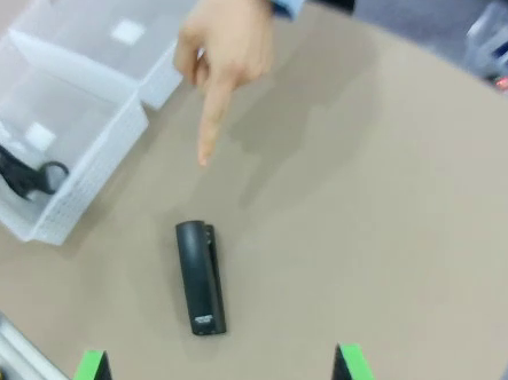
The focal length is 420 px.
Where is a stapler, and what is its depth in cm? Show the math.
Position in the image: (198, 276)
Endpoints: (193, 221), (207, 335)
Apparent size = sqrt((207 - 193)**2 + (335 - 221)**2) = 115 px
True size ~ 11.3 cm
Distance from the camera = focal length * true size / apparent size = 420 * 11.3 / 115 = 41.3 cm
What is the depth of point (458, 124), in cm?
43.8
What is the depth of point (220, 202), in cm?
46.8
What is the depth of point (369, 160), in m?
0.448
